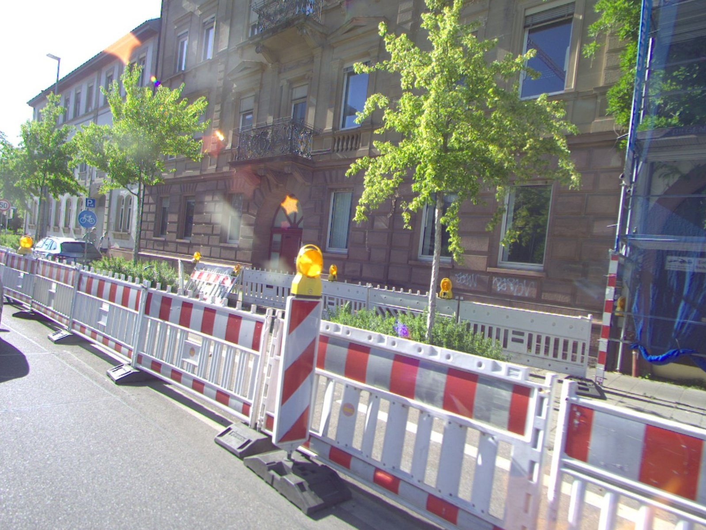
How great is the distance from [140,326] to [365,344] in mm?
3265

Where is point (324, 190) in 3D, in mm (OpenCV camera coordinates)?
(-883, -2204, 13483)

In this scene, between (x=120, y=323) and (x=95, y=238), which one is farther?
(x=95, y=238)

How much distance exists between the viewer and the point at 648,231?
27.4 ft

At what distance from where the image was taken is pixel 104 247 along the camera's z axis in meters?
22.2

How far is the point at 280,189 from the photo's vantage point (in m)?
14.8

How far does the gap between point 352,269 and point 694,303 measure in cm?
776

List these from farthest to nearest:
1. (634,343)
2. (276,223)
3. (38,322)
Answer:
(276,223) → (634,343) → (38,322)

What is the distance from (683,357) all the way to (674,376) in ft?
6.55

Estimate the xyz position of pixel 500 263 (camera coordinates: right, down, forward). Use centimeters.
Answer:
(336, -4, 1018)

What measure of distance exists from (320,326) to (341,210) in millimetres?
10694

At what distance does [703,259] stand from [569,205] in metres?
2.32

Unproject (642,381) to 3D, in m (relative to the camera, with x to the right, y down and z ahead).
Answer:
(5.07, 1.97, 7.92)

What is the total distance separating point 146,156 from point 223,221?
4.17 metres

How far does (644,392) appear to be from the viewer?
23.3 ft

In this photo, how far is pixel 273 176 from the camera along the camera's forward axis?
46.8 ft

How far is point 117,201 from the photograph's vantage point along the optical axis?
80.0 ft

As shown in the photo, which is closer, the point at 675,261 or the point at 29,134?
the point at 675,261

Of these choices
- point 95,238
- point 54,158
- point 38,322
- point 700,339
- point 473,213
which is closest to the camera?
point 700,339

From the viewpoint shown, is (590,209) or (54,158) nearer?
(590,209)

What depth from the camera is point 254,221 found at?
15.6 meters

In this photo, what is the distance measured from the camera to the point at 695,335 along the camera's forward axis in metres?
6.52

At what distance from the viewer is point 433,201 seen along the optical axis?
707cm
